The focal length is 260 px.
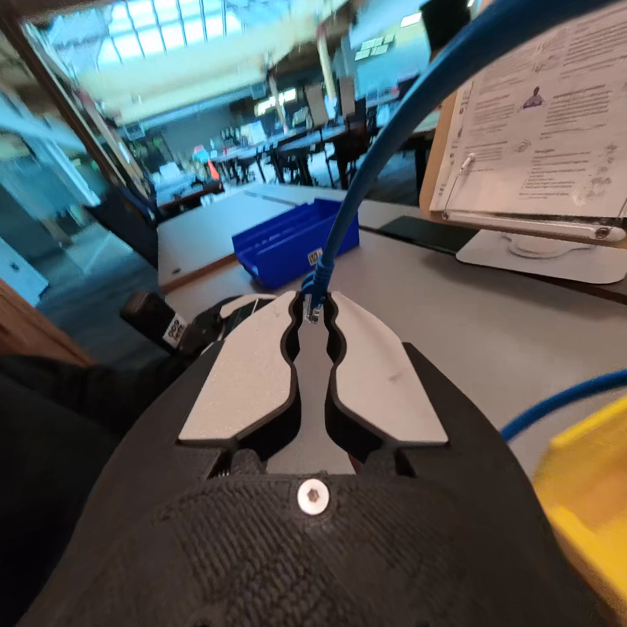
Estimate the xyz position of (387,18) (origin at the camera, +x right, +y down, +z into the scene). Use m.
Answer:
(1.394, -5.591, 4.980)

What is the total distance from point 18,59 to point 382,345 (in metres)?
7.074

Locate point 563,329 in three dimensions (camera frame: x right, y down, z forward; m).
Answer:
(0.318, 0.021, 0.335)

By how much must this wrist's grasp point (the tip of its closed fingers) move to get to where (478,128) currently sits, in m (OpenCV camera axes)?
(0.251, -0.273, 0.255)

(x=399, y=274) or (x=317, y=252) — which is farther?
(x=317, y=252)

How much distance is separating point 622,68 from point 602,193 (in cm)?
12.7

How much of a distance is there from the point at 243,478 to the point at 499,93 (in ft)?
1.799

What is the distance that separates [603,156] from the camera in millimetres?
300

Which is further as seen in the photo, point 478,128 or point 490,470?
point 478,128

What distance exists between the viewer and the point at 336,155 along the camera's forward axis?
3.401 metres

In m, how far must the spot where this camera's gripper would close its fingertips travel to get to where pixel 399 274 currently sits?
0.431

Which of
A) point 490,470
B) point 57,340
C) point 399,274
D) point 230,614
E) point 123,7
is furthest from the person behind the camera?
point 123,7

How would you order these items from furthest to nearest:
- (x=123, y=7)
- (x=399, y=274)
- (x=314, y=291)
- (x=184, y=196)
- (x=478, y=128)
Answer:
1. (x=123, y=7)
2. (x=184, y=196)
3. (x=399, y=274)
4. (x=478, y=128)
5. (x=314, y=291)

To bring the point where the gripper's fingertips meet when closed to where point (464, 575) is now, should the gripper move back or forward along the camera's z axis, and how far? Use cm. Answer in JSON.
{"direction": "back", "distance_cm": 10.4}

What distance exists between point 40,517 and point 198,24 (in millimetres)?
7051

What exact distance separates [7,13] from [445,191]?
18.704ft

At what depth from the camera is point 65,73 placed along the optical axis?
4082 mm

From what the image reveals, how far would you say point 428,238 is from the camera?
2.011ft

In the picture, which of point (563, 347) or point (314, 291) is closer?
point (314, 291)

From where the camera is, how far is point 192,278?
83.5 cm

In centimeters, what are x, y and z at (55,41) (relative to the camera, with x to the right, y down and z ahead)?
(-379.8, -399.5, 387.0)

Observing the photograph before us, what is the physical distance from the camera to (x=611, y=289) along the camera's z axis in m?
0.360

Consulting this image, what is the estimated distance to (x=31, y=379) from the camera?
14.82 inches

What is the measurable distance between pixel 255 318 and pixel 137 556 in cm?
7.5

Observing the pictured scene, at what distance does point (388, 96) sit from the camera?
478.8cm

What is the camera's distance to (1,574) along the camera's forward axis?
196 millimetres

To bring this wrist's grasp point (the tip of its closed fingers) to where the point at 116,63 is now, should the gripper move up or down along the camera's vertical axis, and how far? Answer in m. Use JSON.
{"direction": "up", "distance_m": 4.268}
